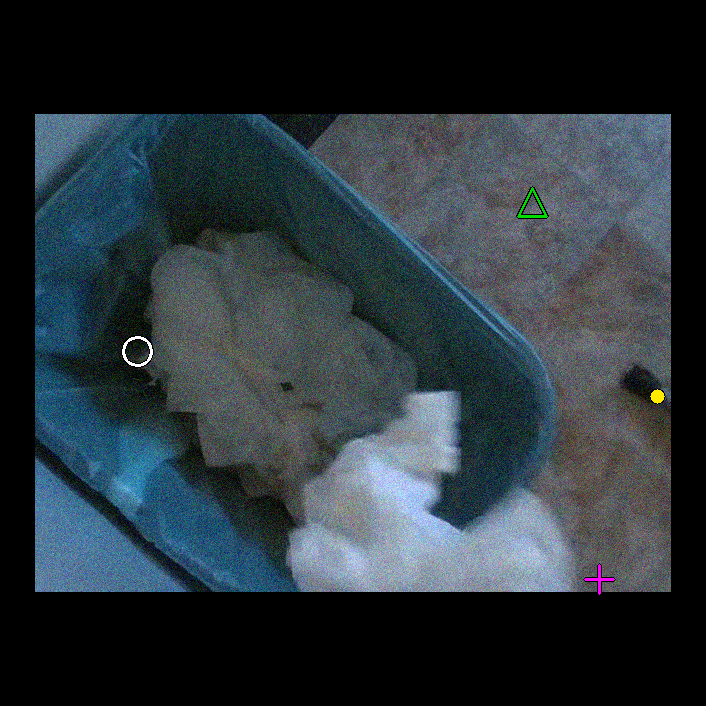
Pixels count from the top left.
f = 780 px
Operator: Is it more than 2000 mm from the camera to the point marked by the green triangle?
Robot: no
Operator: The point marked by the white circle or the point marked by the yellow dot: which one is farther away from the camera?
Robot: the point marked by the yellow dot
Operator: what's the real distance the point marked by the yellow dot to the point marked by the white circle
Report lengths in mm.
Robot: around 582 mm
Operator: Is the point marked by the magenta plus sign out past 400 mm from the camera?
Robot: yes
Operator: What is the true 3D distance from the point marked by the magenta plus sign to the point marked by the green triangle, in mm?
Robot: around 437 mm
